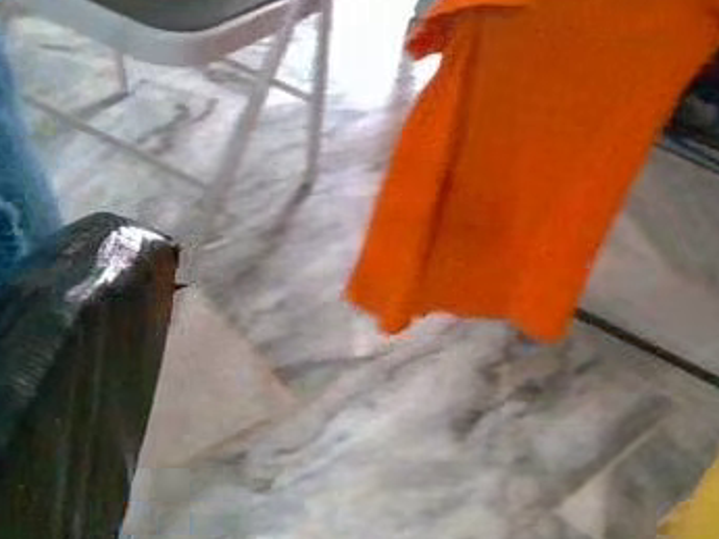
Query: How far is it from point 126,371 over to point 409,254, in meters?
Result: 0.697m
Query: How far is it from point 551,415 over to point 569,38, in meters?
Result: 0.587m
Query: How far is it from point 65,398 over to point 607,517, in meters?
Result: 1.047m
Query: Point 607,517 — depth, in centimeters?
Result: 102.4cm
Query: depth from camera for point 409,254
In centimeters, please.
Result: 78.0cm
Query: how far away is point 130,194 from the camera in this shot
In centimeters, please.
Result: 127.6cm
